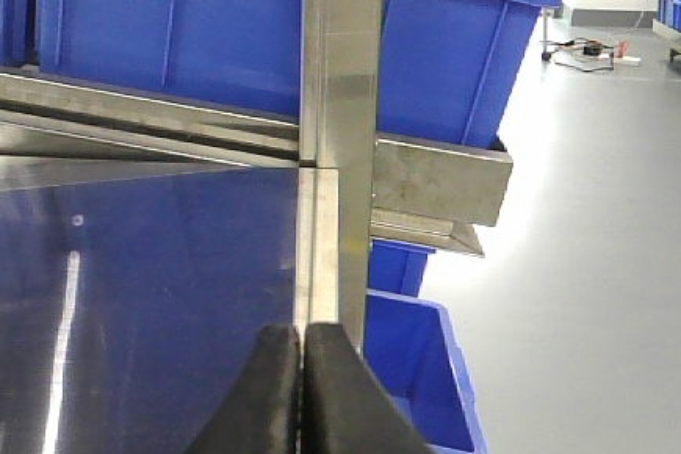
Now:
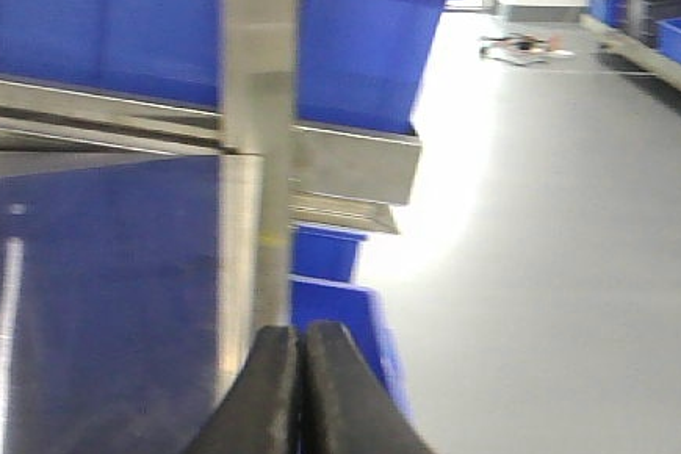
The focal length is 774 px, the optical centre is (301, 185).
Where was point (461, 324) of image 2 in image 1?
[525, 341]
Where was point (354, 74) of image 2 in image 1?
[436, 84]
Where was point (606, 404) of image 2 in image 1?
out of view
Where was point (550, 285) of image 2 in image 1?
[619, 303]
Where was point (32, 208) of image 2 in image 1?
[102, 217]
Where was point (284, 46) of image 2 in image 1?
[367, 55]
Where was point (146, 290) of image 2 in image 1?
[227, 315]
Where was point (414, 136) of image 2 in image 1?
[502, 152]
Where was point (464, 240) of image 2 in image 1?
[527, 252]
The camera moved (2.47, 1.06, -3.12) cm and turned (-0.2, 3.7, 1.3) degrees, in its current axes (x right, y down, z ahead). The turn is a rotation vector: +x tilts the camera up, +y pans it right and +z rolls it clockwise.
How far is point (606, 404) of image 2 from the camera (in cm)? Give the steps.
Same point in image 1: out of view, so can't triangulate
Depth ≈ 161.3 cm
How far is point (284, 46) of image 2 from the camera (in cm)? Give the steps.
Same point in image 1: (367, 55)
Lens distortion: small
Corrected for the turn = (367, 55) rotated by (0.2, -3.7, -1.3) degrees = (314, 52)
Parallax in x = 314 − 284 = 30 px
Pixels from centre = 314 − 301 = 13 px
Depth = (focal length × move right − pixels from centre × move ahead) / parallax = (774 × 2.47 − 13 × (-3.12)) / 30 = (1911.78 − (-40.56)) / 30 = 1952.34 / 30 = 65.1 cm
